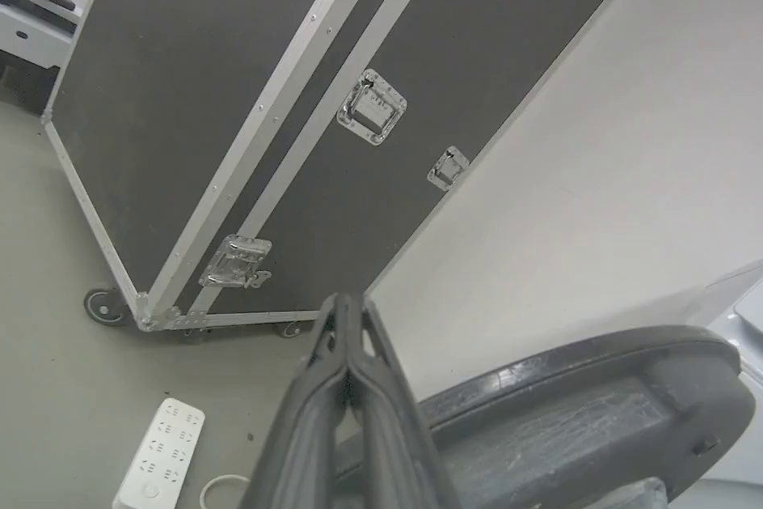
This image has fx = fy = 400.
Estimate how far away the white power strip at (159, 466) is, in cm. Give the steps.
Actual span ~ 9.8 cm
Edges: (135, 455), (184, 478)
Span in pixels = sqrt((184 - 135)**2 + (478 - 455)**2) = 54 px
Distance = focal length * actual span / span in pixels = 400 * 9.8 / 54 = 72.6 cm
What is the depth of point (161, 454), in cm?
73.2
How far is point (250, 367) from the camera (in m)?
1.117
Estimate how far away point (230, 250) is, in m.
0.831
